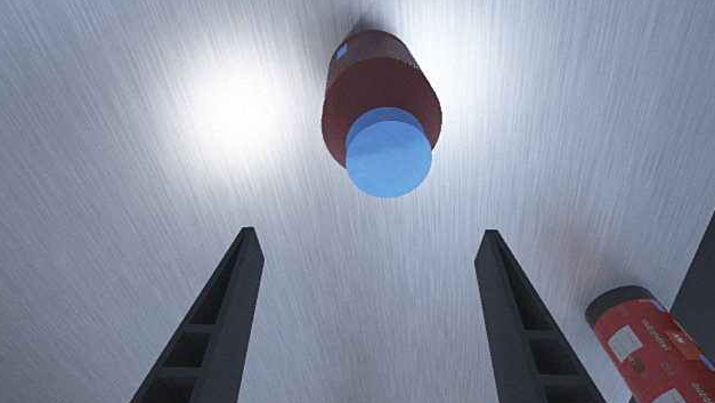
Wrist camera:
Q1. What is the distance between the surface at (603, 174) and the bottle at (380, 114), measured point to point?
A1. 20.5 centimeters

Q2. Camera distance of the surface at (151, 209)?
A2. 26.9 centimeters

Q3. How far into the scene is the bottle at (380, 114), counting from the camera?
A3. 13.2 centimeters

Q4. How far does the camera sit from the surface at (401, 214)?
A4. 27.6 centimeters

Q5. What distance separates the surface at (367, 113) from the camera?
A5. 13.7 centimeters

Q6. the surface at (480, 211) vs the surface at (619, 79), which is further away
A6. the surface at (480, 211)

Q7. Checking: how far is the surface at (603, 174) from my camera right now?
A7. 26.2 centimeters

